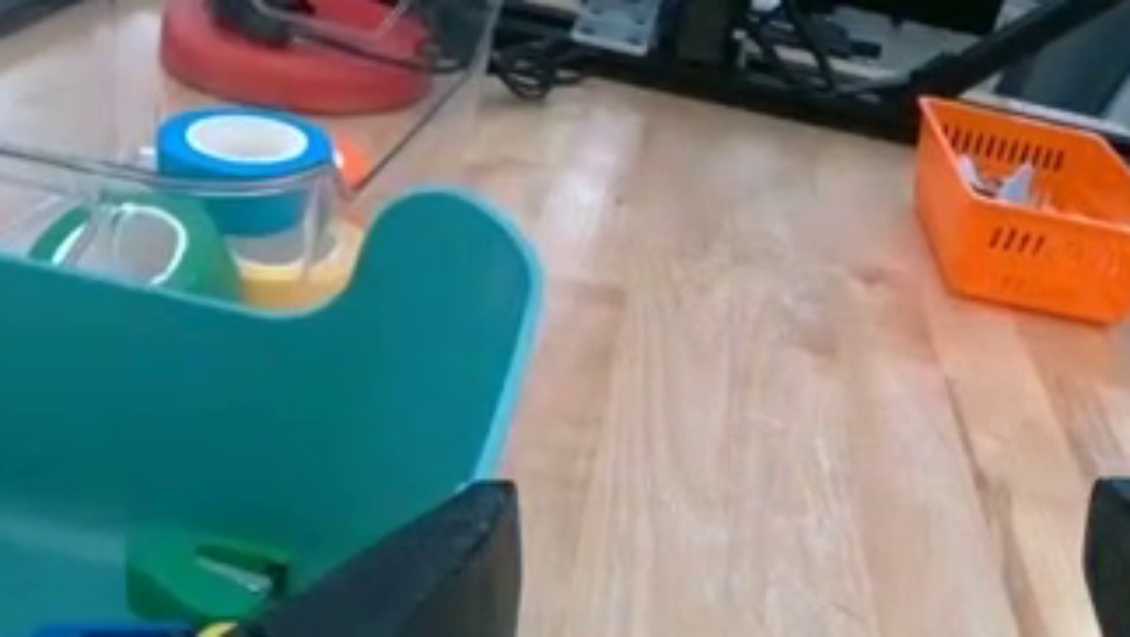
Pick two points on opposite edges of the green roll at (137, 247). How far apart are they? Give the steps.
True size ≈ 2.3 cm
Edge pixels: (131, 282), (147, 196)
Apparent size = √((147 - 131)² + (282 - 196)²) = 87 px
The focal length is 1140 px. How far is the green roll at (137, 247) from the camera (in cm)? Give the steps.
Distance from the camera = focal length × true size / apparent size = 1140 × 2.3 / 87 = 30.1 cm
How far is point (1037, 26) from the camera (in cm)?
71.1
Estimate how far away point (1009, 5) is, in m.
1.031
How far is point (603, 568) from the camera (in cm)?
33.3
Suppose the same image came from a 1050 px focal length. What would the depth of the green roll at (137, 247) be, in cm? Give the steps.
Distance from the camera = focal length × true size / apparent size = 1050 × 2.3 / 87 = 27.8 cm
